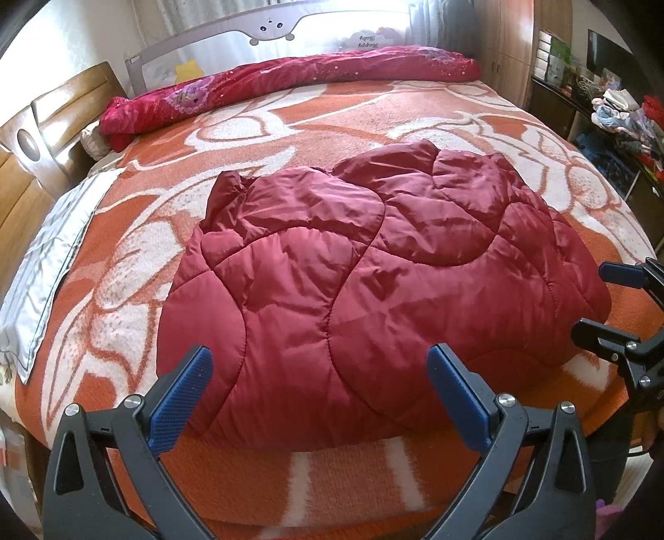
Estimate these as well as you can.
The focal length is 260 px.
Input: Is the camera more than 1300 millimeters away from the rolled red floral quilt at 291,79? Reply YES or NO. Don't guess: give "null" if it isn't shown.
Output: NO
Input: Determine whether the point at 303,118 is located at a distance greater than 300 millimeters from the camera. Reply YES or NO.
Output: YES
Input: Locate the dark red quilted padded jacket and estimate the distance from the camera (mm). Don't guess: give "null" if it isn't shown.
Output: 374,283, 185 millimeters
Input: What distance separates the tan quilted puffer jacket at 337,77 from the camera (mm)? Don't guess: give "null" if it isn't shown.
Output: null
